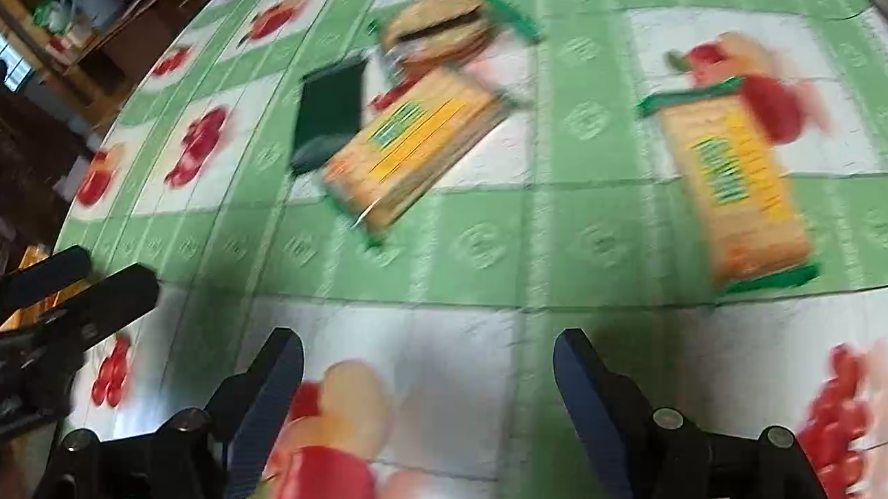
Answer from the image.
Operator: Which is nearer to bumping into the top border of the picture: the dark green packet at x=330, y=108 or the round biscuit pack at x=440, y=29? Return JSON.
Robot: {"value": "the round biscuit pack"}
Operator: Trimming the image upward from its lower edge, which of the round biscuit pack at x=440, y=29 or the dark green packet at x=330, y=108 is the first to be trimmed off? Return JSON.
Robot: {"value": "the dark green packet"}
